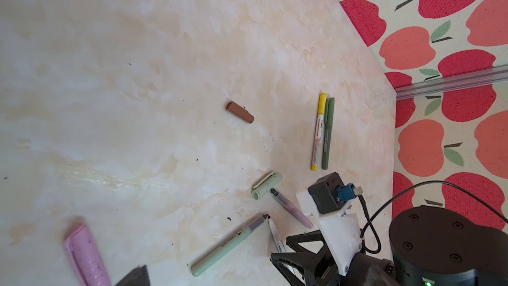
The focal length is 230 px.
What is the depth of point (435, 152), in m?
0.749
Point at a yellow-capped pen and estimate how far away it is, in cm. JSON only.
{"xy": [322, 96], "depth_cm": 44.6}
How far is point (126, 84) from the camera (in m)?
0.212
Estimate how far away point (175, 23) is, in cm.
24.8
